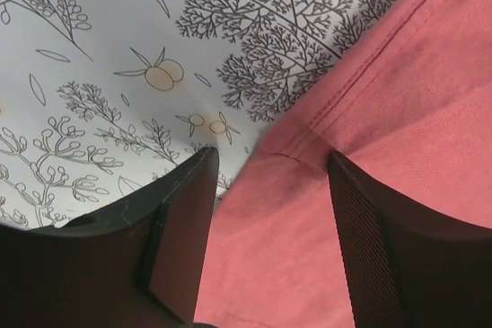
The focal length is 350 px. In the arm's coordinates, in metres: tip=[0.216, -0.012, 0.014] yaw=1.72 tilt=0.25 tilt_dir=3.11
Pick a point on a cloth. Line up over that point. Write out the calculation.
Cloth: pixel (446, 102)
Where the gripper would land: (269, 155)
Gap right in the picture ~ 0.068 m
Gap up in the picture ~ 0.027 m
Picture right, in the arm's axes = (cos(yaw), sin(yaw)) = (cos(1.72), sin(1.72)) = (-0.149, 0.989)
Picture up, in the arm's axes = (-sin(yaw), cos(yaw)) = (-0.989, -0.149)
Move = gap right * picture right + gap up * picture up = 0.068 * (-0.149, 0.989) + 0.027 * (-0.989, -0.149) = (-0.037, 0.063) m
Target = tip + move = (0.216, -0.012) + (-0.037, 0.063) = (0.179, 0.051) m
Length of the move = sqrt((-0.037)**2 + 0.063**2) = 0.073 m
Already lined up (within 0.02 m)? 0.073 >= 0.02, so no
